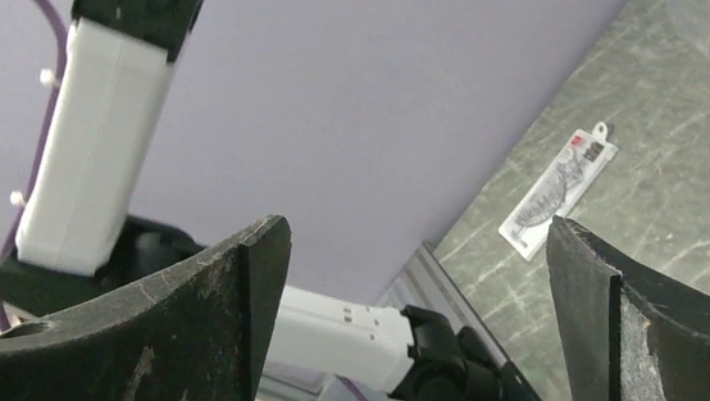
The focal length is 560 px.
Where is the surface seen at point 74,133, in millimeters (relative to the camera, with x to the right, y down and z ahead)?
(-163, -40, 352)

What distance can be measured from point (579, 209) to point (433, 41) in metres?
0.294

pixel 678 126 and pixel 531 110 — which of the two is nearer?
pixel 678 126

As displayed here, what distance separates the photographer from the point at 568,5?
751mm

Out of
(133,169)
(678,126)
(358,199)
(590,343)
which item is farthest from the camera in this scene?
(358,199)

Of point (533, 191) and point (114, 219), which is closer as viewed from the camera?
point (114, 219)

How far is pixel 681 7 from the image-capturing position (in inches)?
25.69

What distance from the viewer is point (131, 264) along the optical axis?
43.3cm

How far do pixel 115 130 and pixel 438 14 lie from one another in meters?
0.486

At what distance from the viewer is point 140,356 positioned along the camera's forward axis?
8.3 centimetres

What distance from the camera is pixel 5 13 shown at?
62.0 cm

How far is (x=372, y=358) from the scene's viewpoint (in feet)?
1.659

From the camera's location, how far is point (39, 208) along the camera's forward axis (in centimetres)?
37.5

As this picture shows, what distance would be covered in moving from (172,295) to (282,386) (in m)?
0.822

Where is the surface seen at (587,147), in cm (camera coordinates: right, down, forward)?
(29.4, -6.6, 66.7)

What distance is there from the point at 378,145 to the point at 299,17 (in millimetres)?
200

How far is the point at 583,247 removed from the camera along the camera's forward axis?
0.109m

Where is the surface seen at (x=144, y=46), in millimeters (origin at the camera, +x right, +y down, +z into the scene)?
(-117, -87, 326)

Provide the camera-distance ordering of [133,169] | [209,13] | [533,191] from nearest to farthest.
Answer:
[133,169] < [209,13] < [533,191]

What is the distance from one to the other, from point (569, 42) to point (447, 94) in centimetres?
20.4

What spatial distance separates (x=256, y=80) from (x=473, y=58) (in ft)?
0.959

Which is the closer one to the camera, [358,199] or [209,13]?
[209,13]

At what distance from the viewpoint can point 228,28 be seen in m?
0.670
